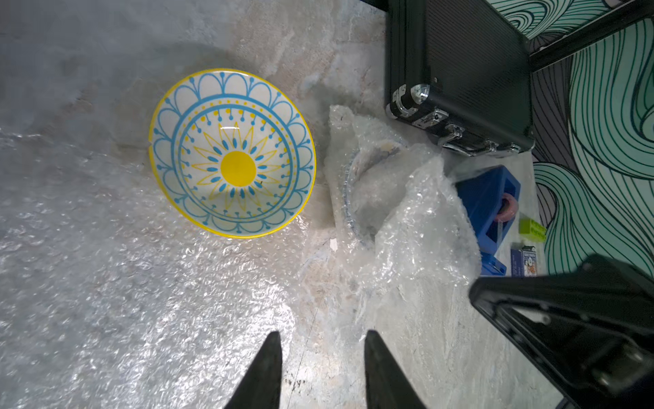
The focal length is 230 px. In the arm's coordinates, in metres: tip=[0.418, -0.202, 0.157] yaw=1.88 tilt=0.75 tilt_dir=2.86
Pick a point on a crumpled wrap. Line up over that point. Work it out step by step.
Crumpled wrap: at (407, 219)
Where the gripper would land: (254, 280)
Offset right in the picture ≈ 0.125 m
Offset up in the picture ≈ 0.055 m
Picture right, in the arm's axes = (cos(yaw), sin(yaw)) = (cos(1.88), sin(1.88)) = (-0.304, 0.953)
Picture up, in the arm's axes = (-sin(yaw), cos(yaw)) = (-0.953, -0.304)
Move = offset right × picture right + offset up × picture up = 0.125 × (-0.304, 0.953) + 0.055 × (-0.953, -0.304) = (-0.090, 0.102) m
Goal = tip + move = (0.418, -0.202) + (-0.090, 0.102) = (0.328, -0.100) m
Length of the move = √((-0.090)² + 0.102²) = 0.136 m
Lined up before the move (within 0.02 m)? 0.136 ≥ 0.02, so no
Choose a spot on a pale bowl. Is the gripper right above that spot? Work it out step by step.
Pale bowl: at (232, 152)
Where the gripper would land: (254, 280)
Offset right in the picture ≈ -0.027 m
Offset up in the picture ≈ 0.114 m
Picture right, in the arm's axes = (cos(yaw), sin(yaw)) = (cos(1.88), sin(1.88)) = (-0.304, 0.953)
Picture up, in the arm's axes = (-sin(yaw), cos(yaw)) = (-0.953, -0.304)
Move = offset right × picture right + offset up × picture up = -0.027 × (-0.304, 0.953) + 0.114 × (-0.953, -0.304) = (-0.100, -0.060) m
Goal = tip + move = (0.418, -0.202) + (-0.100, -0.060) = (0.318, -0.262) m
Length of the move = √((-0.100)² + (-0.060)²) = 0.117 m
Lined up (within 0.02 m)? 0.117 ≥ 0.02, so no
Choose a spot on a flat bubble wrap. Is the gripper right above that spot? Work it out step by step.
Flat bubble wrap: at (141, 283)
Where the gripper would land: (254, 280)
Offset right in the picture ≈ -0.088 m
Offset up in the picture ≈ 0.004 m
Picture right, in the arm's axes = (cos(yaw), sin(yaw)) = (cos(1.88), sin(1.88)) = (-0.304, 0.953)
Picture up, in the arm's axes = (-sin(yaw), cos(yaw)) = (-0.953, -0.304)
Move = offset right × picture right + offset up × picture up = -0.088 × (-0.304, 0.953) + 0.004 × (-0.953, -0.304) = (0.023, -0.085) m
Goal = tip + move = (0.418, -0.202) + (0.023, -0.085) = (0.441, -0.287) m
Length of the move = √(0.023² + (-0.085)²) = 0.088 m
Lined up (within 0.02 m)? 0.088 ≥ 0.02, so no
